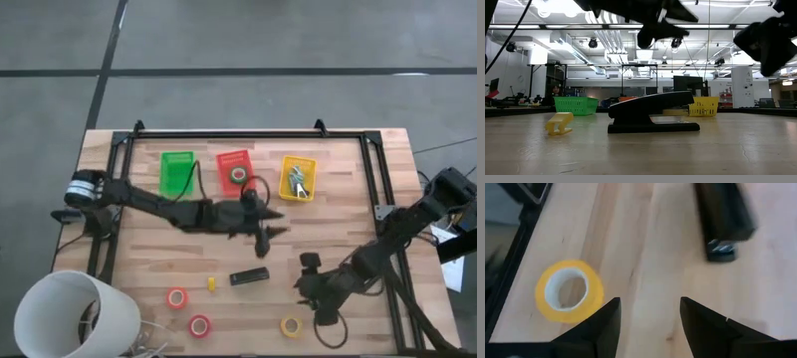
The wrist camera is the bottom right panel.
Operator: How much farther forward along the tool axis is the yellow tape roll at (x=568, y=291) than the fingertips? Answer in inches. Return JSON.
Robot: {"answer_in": 3.0}
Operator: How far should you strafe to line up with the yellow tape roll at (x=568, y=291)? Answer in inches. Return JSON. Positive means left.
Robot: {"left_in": 3.5}
